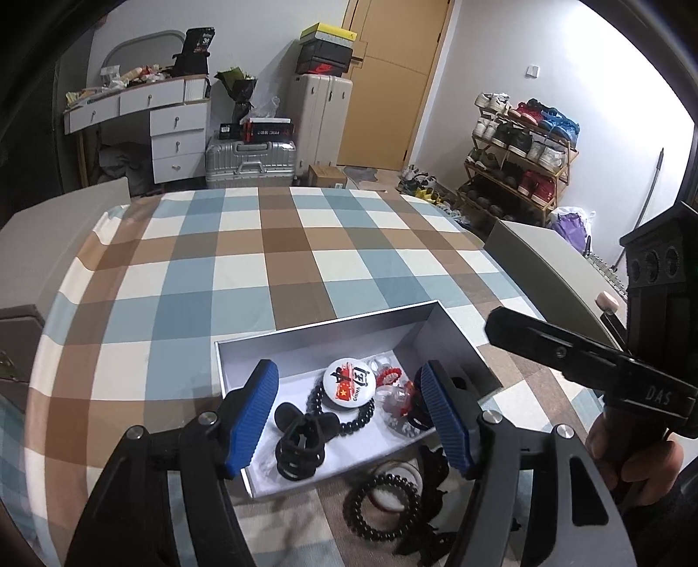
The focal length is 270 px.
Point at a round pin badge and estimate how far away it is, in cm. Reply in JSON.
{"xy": [350, 383], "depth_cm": 20.5}
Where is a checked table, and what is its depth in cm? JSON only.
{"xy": [279, 271], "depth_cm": 31.0}
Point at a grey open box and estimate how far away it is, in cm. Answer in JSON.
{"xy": [332, 336], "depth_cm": 19.6}
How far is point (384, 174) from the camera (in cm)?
215.3
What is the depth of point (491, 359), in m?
0.273
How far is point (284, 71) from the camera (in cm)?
134.1
